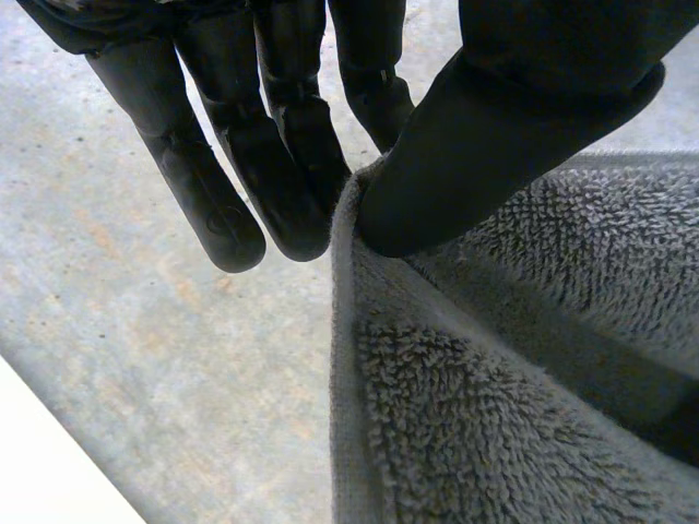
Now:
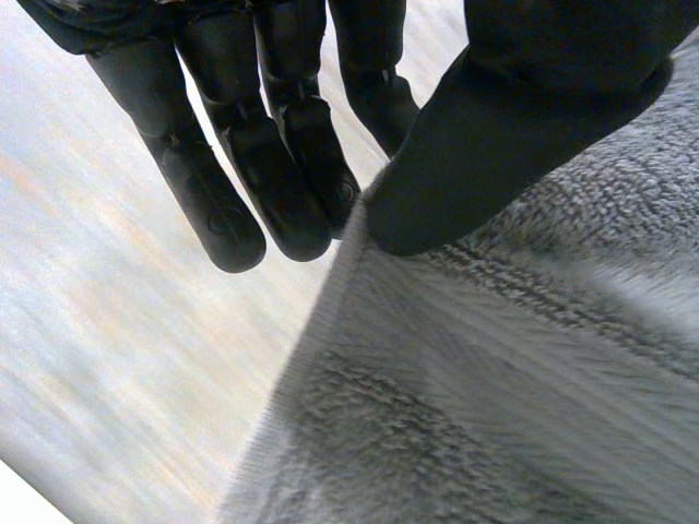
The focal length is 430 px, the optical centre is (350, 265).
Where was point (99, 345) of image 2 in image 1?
[144, 359]
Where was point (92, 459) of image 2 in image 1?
[133, 444]
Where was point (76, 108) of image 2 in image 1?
[140, 186]
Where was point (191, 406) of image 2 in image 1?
[208, 409]
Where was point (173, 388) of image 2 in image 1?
[195, 394]
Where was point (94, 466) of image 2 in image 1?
[134, 450]
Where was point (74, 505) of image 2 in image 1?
[119, 479]
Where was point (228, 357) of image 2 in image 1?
[238, 373]
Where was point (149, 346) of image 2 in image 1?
[179, 362]
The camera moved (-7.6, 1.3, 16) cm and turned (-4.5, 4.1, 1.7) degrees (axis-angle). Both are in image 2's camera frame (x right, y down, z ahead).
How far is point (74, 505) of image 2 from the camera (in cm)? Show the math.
Same point in image 1: (119, 479)
Lens distortion: small
Corrected for the turn = (119, 479) rotated by (4.5, -4.1, -1.7) degrees = (93, 453)
Disparity in y = 453 - 505 = -52 px
Pixels from centre = 453 - 265 = 188 px
Depth = (focal length × move down - pixels from centre × move ahead) / disparity = (430 × 1.3 - 188 × 16) / (-52) = (559 - 3008) / (-52) = -2449 / (-52) = 47.1 cm
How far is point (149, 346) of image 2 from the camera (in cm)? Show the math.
Same point in image 1: (179, 362)
Lens distortion: small
Corrected for the turn = (179, 362) rotated by (4.5, -4.1, -1.7) degrees = (148, 335)
Disparity in y = 335 - 346 = -11 px
Pixels from centre = 335 - 265 = 70 px
Depth = (focal length × move down - pixels from centre × move ahead) / disparity = (430 × 1.3 - 70 × 16) / (-11) = (559 - 1120) / (-11) = -561 / (-11) = 51.0 cm
